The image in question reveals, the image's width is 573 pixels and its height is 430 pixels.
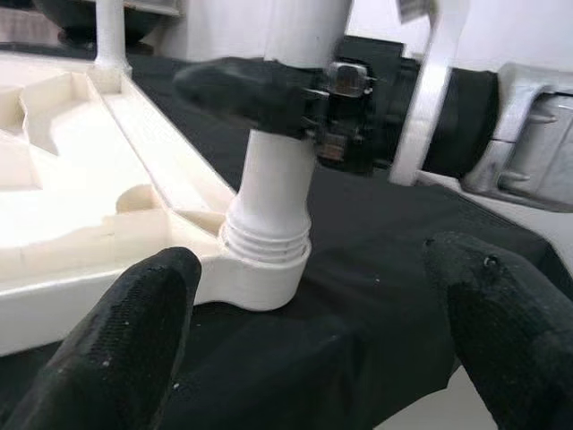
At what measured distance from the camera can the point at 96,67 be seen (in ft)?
1.395

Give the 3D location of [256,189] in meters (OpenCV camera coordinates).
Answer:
(-0.015, -0.012, 0.172)

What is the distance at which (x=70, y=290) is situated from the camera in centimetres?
14.1

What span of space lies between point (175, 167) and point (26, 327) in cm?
16.7

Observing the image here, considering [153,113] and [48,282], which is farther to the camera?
[153,113]

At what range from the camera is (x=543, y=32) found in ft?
1.372

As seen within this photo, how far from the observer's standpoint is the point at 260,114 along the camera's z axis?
0.456ft

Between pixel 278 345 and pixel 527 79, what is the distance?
0.147 meters

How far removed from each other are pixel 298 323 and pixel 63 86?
1.155ft

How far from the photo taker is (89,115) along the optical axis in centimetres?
35.2

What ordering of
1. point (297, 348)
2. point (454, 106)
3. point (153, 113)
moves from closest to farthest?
1. point (454, 106)
2. point (297, 348)
3. point (153, 113)

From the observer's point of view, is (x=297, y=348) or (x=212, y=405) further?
(x=297, y=348)

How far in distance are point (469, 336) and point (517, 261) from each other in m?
0.018

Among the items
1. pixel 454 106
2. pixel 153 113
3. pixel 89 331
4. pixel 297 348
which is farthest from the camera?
pixel 153 113

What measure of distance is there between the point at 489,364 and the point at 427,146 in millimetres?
87

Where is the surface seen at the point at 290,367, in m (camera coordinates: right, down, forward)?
(0.001, 0.070, 0.171)

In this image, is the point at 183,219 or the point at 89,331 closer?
the point at 89,331

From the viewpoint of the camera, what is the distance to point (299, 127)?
142 mm

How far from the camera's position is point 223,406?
0.147 meters

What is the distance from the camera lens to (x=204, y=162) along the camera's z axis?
0.830 ft

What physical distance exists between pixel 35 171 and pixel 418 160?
0.219 m

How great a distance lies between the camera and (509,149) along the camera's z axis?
0.134 m

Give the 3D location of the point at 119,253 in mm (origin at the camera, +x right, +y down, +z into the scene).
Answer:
(-79, 17, 173)
